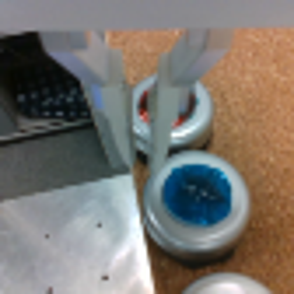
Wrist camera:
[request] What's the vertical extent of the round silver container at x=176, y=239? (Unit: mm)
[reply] 41 mm.
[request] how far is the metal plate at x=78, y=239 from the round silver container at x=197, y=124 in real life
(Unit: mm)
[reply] 504 mm.
